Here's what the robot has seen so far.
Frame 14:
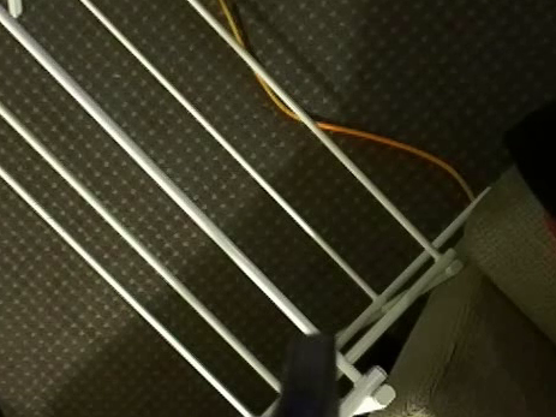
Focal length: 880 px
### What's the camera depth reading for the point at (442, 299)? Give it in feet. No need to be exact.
It's 3 feet away.

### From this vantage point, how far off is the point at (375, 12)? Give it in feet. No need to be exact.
The depth is 4 feet.

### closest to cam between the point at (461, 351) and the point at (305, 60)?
The point at (461, 351).

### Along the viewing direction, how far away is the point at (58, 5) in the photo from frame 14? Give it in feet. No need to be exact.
Its depth is about 5 feet.

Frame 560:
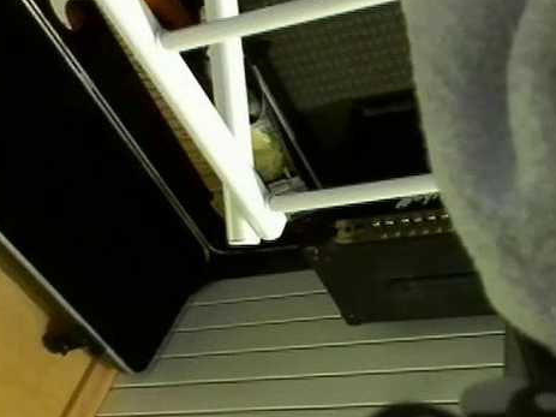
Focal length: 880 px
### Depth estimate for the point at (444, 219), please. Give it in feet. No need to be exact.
Depth: 5 feet.

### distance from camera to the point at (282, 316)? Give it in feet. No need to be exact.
The depth is 6 feet.

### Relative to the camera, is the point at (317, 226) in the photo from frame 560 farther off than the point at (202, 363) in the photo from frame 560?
no

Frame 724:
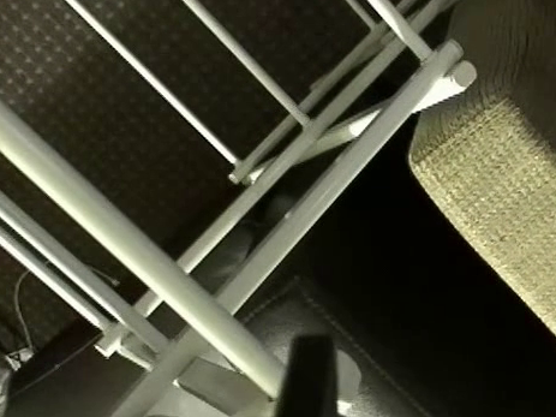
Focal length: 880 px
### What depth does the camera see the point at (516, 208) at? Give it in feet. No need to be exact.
It's 2 feet away.

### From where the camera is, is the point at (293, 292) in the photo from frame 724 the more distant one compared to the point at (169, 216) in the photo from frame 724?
no

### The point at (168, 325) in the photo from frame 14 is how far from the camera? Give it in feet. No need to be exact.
5 feet from the camera.

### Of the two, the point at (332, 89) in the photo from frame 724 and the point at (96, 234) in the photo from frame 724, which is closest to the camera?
The point at (96, 234) in the photo from frame 724 is nearer.

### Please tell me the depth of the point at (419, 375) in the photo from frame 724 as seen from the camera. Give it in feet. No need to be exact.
Its depth is about 2 feet.

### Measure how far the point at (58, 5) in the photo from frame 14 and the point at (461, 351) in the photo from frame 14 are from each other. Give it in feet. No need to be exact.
Just about 3 feet.

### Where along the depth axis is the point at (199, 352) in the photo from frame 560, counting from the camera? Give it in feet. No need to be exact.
Maybe 6 feet.

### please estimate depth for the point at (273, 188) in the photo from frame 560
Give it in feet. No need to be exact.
It's 6 feet away.

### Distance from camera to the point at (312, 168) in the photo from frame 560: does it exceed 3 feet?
yes

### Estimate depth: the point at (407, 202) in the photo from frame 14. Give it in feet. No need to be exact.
The depth is 4 feet.

